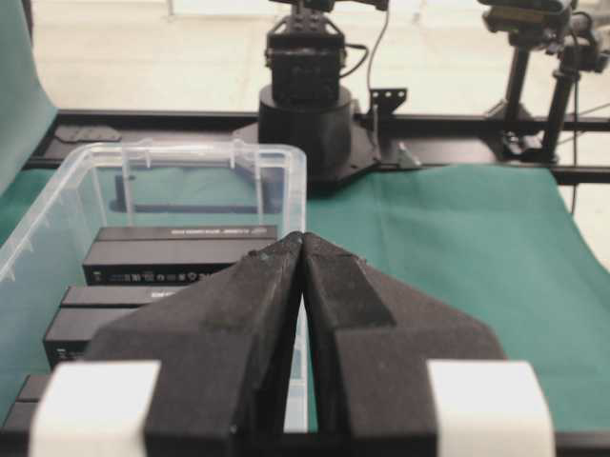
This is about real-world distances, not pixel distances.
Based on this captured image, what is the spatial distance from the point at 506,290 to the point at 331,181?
0.247 m

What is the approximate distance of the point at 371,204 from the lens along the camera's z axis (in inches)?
28.37

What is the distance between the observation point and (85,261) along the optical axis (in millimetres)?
444

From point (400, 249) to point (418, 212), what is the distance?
3.17 inches

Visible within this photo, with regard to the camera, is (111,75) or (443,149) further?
(111,75)

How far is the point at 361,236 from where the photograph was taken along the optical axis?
0.662 metres

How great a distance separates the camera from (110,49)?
279.3cm

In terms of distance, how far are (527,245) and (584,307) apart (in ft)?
0.339

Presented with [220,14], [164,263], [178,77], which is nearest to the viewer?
[164,263]

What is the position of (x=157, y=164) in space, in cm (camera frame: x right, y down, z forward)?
(-11.4, -5.1, 50.7)

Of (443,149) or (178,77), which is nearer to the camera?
(443,149)

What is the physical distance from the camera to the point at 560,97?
0.788m

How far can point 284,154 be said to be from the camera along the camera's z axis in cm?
49.7

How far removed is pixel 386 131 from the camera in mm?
885

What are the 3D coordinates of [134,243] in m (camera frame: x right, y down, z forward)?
(-0.123, 0.014, 0.468)

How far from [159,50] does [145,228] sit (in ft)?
8.202

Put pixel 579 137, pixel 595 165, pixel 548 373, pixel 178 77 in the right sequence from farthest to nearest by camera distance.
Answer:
1. pixel 178 77
2. pixel 579 137
3. pixel 595 165
4. pixel 548 373

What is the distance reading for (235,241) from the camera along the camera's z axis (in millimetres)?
478

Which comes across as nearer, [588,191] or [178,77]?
[588,191]

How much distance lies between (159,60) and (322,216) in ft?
7.250

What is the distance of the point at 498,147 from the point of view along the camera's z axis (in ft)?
2.799

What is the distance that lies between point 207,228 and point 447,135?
50.6cm

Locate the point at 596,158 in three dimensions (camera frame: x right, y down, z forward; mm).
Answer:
(420, -92, 840)
